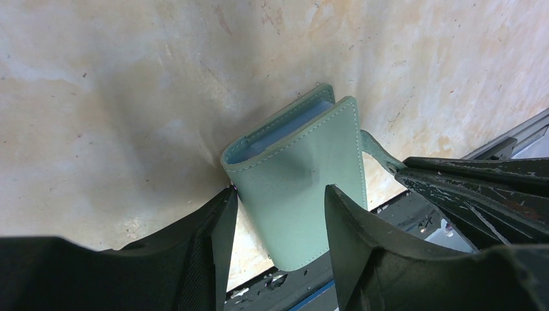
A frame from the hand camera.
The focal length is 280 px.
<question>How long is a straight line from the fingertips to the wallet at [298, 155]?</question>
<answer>2.5cm</answer>
